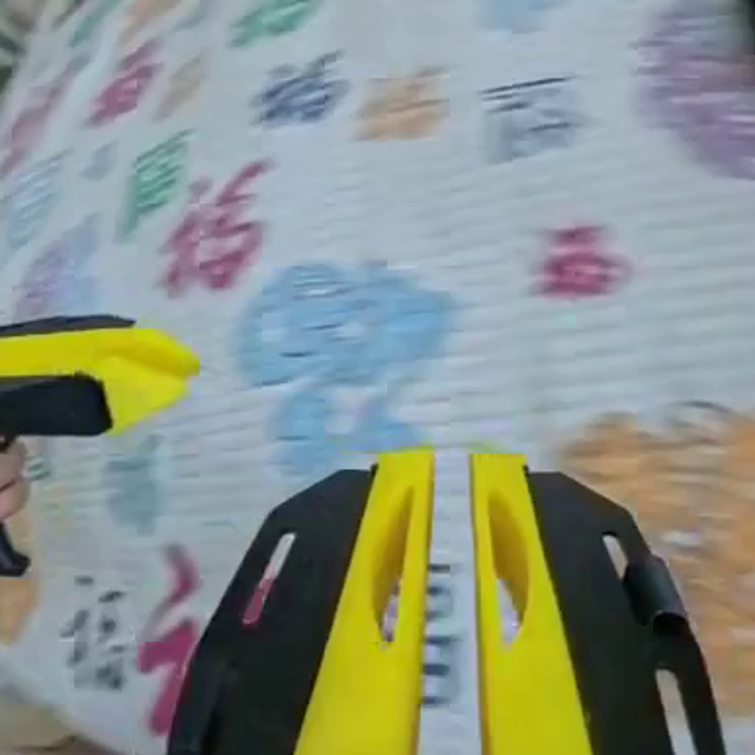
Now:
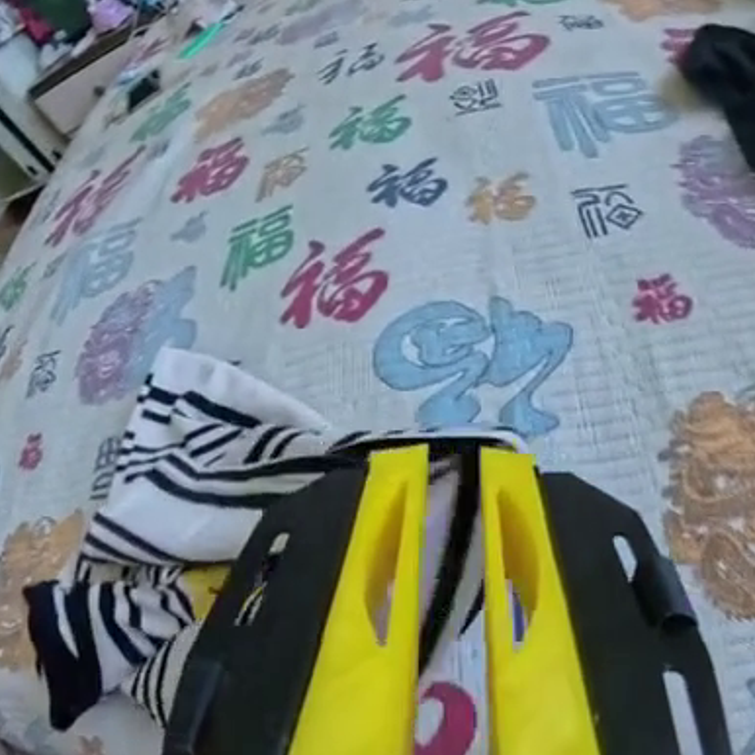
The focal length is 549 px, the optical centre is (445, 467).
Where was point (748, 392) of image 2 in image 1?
[675, 413]
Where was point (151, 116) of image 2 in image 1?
[88, 15]
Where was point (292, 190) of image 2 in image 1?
[189, 108]
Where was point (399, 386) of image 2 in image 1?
[255, 381]
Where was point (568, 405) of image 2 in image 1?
[434, 418]
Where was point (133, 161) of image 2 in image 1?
[66, 74]
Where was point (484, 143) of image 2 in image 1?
[399, 24]
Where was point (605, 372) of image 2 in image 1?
[486, 373]
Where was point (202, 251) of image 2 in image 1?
[106, 192]
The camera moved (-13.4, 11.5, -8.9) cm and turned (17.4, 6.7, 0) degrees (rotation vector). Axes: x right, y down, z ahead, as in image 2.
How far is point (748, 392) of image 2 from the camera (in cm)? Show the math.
Match in image 1: (675, 413)
Lens distortion: too large to triangulate
Estimated depth ≈ 37.2 cm
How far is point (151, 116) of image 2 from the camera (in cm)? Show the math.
Match in image 1: (88, 15)
Lens distortion: too large to triangulate
Estimated depth ≈ 88.3 cm
